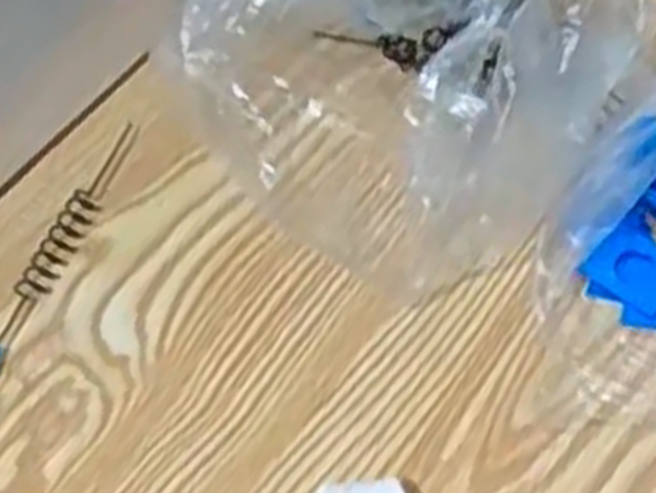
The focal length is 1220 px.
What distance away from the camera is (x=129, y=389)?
52.1 cm

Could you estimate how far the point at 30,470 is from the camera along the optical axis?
1.660ft

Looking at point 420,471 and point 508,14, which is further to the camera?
point 508,14

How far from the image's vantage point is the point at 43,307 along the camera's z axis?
55.5 centimetres

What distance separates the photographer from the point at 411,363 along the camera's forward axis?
0.51m

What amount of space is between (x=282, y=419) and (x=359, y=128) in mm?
163

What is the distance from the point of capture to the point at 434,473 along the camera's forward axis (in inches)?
18.69

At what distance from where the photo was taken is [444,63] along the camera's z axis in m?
0.55

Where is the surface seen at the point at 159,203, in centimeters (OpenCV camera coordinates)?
(-7.8, -1.9, 58.5)

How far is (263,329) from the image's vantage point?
1.736 ft

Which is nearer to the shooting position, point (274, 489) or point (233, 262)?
point (274, 489)

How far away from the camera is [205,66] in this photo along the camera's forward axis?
0.57m

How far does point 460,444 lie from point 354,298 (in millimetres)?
87

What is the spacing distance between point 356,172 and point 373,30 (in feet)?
0.28

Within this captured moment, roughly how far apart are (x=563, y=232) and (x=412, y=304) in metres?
0.07

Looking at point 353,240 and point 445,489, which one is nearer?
point 445,489

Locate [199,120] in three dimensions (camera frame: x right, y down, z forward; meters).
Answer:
(-0.060, -0.059, 0.595)

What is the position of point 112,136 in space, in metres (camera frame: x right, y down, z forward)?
(-0.104, -0.053, 0.613)

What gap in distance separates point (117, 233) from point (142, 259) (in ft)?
0.07

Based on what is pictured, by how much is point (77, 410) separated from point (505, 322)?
0.18m

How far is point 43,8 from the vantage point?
207.9 centimetres
